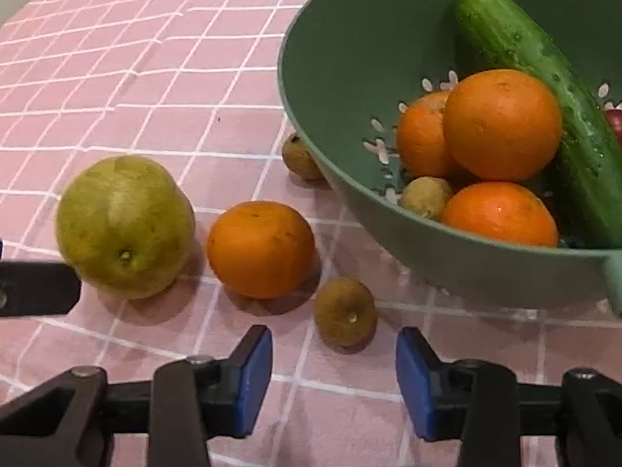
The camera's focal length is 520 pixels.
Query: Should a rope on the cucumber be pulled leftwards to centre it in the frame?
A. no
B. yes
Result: B
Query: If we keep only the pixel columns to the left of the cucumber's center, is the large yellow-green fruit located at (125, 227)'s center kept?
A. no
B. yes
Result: B
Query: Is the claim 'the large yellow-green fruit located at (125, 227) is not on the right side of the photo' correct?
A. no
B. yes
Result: B
